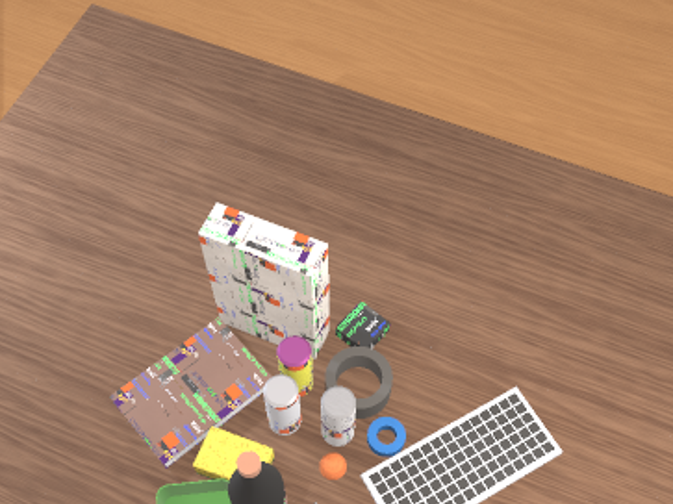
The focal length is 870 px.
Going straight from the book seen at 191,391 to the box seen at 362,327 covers 0.30 m.
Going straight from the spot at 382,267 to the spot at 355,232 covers 0.09 m.
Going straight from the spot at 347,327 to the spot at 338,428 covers 0.21 m.
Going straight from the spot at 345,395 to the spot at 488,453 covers 0.26 m.
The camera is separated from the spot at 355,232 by 1.59 m.
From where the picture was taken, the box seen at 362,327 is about 1.46 m away.
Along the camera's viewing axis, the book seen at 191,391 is 1.41 m out.
